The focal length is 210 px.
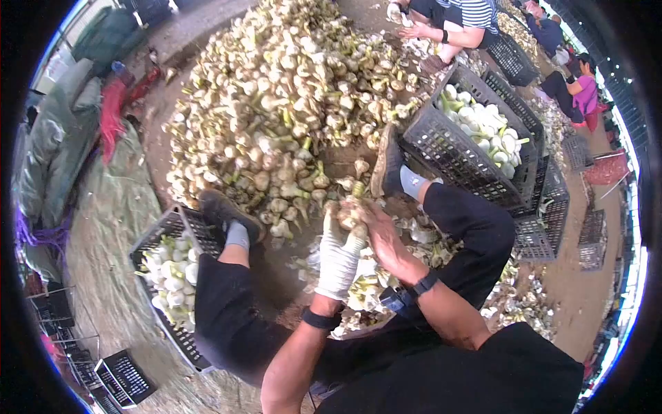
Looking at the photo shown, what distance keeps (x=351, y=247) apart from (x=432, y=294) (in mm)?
172

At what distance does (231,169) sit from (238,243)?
0.27m

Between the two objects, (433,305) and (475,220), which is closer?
(433,305)

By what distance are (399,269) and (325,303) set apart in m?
0.13

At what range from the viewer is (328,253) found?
328 mm

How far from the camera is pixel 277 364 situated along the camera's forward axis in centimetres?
25.3

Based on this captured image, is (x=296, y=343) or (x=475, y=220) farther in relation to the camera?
(x=475, y=220)

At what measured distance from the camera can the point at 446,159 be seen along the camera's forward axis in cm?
64.5

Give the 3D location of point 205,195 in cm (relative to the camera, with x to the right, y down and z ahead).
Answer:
(-40.7, -1.3, 58.9)

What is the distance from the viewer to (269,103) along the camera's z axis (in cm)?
64.2

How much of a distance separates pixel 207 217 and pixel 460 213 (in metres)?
0.75

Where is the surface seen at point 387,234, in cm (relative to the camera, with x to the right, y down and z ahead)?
(8.9, 5.8, 33.8)

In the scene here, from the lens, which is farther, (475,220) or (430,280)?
(475,220)

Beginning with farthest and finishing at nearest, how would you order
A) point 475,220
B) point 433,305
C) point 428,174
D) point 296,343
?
point 428,174, point 475,220, point 433,305, point 296,343

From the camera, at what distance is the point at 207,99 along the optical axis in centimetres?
69.7

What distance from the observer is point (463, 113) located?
562 mm

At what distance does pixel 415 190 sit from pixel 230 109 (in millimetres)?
648

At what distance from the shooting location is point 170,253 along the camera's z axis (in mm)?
470

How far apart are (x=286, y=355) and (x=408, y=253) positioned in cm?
26.7

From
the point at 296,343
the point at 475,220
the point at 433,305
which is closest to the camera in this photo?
the point at 296,343

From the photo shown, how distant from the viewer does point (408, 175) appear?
2.083 ft

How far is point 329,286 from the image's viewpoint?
1.001 feet

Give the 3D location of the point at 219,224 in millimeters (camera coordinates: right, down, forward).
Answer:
(-363, 79, 605)
